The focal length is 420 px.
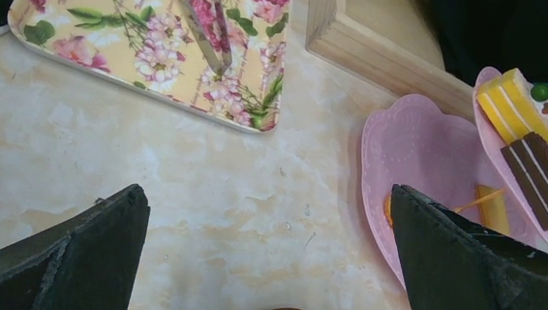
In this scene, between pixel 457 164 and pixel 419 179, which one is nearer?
pixel 419 179

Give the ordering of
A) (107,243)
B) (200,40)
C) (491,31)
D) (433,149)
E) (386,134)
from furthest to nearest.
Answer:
1. (491,31)
2. (433,149)
3. (386,134)
4. (200,40)
5. (107,243)

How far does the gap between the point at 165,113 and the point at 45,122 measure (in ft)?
0.276

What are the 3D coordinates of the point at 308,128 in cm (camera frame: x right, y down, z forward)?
(3.2, -2.5, 39.5)

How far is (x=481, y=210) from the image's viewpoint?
465mm

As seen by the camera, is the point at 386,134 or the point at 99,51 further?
the point at 386,134

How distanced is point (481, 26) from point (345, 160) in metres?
0.325

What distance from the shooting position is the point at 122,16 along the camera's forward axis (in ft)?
1.100

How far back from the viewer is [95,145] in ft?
0.929

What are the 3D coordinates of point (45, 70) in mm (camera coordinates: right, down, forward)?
(-161, -59, 288)

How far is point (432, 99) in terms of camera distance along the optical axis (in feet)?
1.597

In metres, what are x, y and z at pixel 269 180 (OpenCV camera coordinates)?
(-0.004, 0.021, 0.346)

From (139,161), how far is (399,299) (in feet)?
0.800

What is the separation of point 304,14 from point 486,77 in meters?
0.207

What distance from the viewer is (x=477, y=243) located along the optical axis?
0.304ft

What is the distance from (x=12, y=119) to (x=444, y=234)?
10.50 inches

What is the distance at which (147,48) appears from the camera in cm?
33.5

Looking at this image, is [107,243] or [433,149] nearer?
[107,243]

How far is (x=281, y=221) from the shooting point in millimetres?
335

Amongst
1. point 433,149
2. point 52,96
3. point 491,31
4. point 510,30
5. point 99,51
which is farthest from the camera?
point 491,31

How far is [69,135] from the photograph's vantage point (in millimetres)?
277

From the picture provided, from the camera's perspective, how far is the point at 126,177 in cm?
28.5

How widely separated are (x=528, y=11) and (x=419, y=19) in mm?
142
